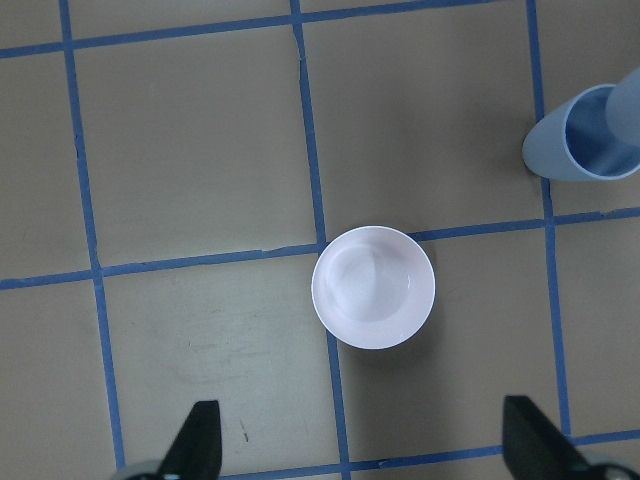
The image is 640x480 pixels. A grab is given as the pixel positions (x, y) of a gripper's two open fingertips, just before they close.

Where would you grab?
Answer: [[387, 293], [447, 295]]

